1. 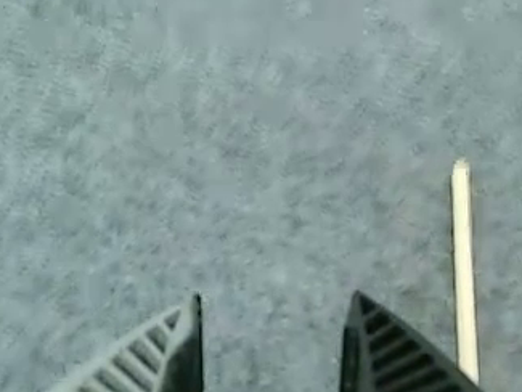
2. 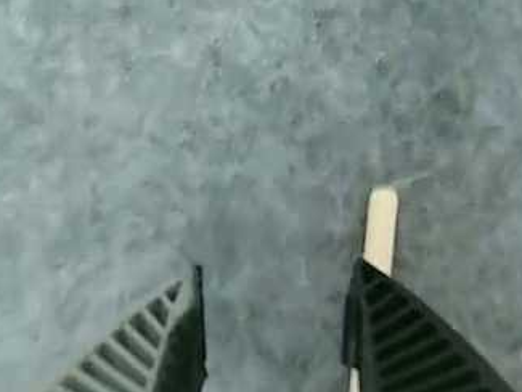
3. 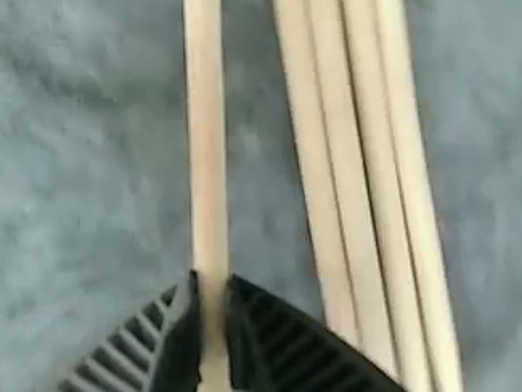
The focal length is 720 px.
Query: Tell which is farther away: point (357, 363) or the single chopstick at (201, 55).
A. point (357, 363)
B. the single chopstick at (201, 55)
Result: B
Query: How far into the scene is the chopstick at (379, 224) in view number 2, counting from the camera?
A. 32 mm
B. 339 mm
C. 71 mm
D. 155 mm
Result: D
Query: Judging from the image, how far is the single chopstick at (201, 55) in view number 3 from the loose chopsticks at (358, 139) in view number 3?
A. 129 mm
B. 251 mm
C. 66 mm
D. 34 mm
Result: D
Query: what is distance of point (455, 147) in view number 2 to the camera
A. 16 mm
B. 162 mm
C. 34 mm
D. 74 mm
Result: B
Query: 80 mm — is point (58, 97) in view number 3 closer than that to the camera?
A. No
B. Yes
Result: A
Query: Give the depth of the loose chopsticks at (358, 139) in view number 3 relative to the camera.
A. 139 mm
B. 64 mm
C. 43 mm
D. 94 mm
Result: A
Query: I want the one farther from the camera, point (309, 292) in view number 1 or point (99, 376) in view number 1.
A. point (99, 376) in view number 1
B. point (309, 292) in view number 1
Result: B
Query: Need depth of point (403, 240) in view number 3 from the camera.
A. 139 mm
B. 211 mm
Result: A
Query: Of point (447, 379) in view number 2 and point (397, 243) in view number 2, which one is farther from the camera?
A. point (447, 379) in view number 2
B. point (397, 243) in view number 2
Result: B
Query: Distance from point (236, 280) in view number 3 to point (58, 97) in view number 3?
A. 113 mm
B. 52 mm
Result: B
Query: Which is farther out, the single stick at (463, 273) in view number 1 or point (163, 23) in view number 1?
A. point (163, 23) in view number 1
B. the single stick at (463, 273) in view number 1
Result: A
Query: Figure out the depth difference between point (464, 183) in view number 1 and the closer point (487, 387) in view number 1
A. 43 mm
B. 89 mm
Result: A
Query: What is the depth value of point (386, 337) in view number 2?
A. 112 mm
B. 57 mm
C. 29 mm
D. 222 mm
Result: A
